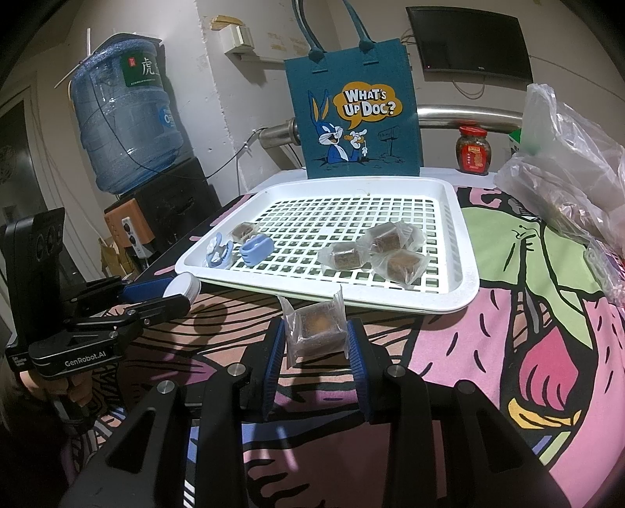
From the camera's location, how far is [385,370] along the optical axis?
2.94 inches

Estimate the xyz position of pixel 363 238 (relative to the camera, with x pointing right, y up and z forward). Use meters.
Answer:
(0.046, 0.022, 0.218)

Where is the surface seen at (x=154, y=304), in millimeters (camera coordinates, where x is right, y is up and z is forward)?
(-118, -31, 146)

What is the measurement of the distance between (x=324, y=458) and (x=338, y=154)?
1.700 feet

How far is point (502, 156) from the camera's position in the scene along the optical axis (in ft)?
3.501

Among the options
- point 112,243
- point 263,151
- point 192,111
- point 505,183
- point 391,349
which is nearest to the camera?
point 391,349

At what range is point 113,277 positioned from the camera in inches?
6.92

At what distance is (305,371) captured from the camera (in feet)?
0.526

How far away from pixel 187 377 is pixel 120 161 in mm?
482

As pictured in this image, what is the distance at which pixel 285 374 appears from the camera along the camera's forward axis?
6.35 inches

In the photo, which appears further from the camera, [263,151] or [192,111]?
[263,151]

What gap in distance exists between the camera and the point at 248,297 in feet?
0.790

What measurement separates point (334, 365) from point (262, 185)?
52.7cm

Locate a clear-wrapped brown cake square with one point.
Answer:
(316,330)

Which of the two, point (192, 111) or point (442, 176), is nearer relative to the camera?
point (442, 176)

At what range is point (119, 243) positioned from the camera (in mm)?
477

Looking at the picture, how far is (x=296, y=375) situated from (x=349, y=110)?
1.578ft

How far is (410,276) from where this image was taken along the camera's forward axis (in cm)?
18.0
